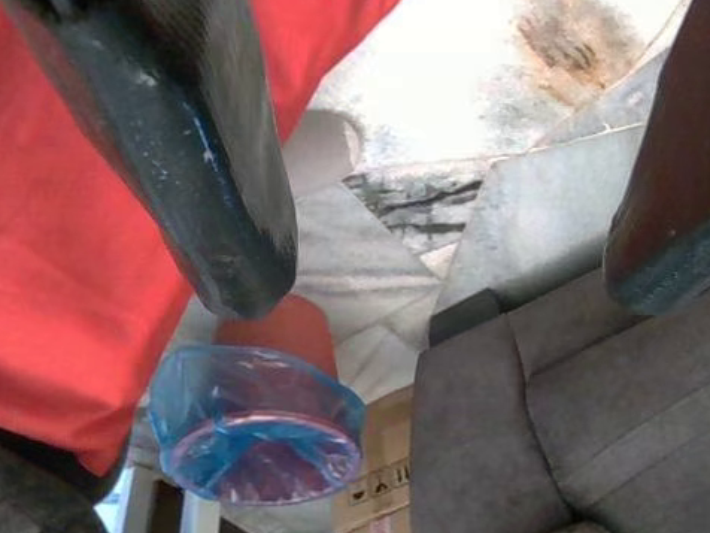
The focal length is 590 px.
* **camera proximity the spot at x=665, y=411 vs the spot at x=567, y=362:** spot at x=665, y=411
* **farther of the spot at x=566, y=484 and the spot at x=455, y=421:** spot at x=455, y=421
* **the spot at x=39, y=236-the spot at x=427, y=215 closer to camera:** spot at x=39, y=236
